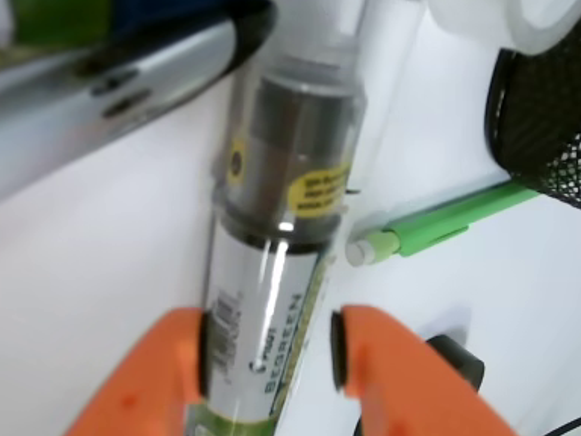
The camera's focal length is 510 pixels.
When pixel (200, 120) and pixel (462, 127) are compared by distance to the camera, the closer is pixel (200, 120).
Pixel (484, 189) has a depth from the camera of seventeen centimetres.
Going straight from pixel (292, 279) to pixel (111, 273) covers three centimetres.
